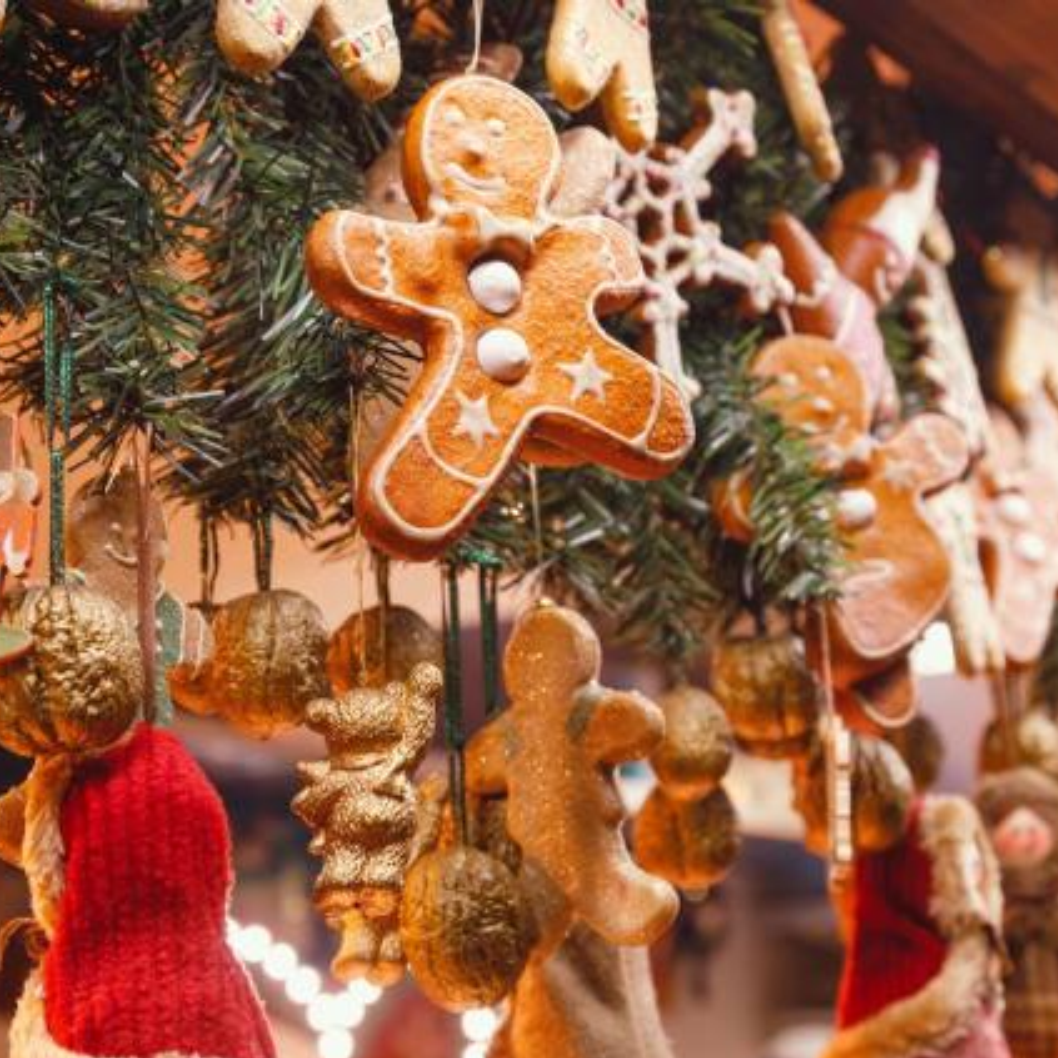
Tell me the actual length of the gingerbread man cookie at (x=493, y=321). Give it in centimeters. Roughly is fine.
9
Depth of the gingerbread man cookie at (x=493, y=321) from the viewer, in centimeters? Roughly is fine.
63
